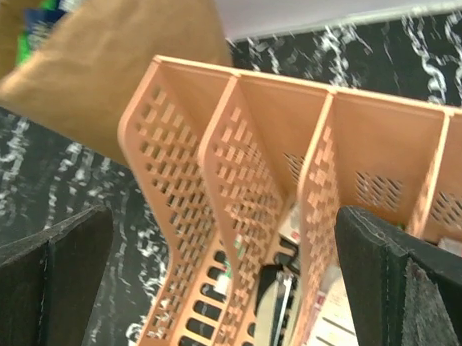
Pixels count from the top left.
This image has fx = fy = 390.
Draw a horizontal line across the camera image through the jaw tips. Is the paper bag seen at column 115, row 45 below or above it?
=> The paper bag seen at column 115, row 45 appears above the jaw tips in the camera image.
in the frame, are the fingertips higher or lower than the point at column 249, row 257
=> In the frame, the fingertips appear higher than the point at column 249, row 257.
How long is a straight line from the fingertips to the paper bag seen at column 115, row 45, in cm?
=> 30.8 centimetres from the fingertips.
